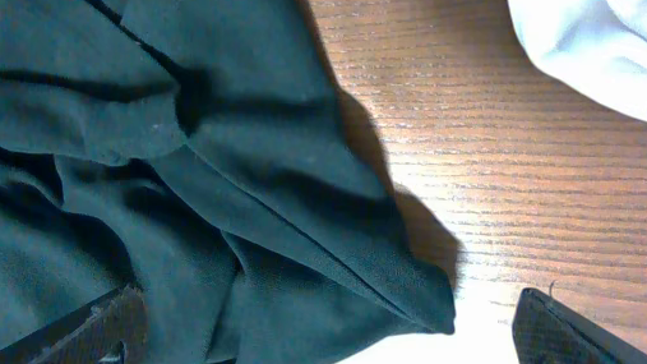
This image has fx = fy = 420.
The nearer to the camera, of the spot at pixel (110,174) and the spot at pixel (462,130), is the spot at pixel (462,130).
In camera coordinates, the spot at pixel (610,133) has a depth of 6.6 inches.
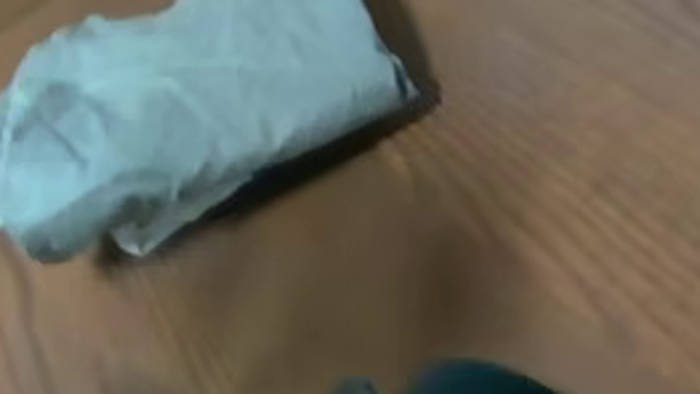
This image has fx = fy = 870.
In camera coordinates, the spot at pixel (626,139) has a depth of 20.6 inches.
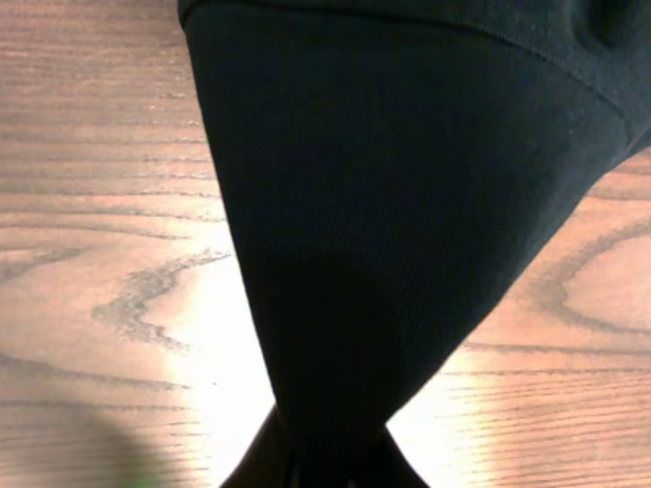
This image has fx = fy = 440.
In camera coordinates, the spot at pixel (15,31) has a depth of 6.2 inches.
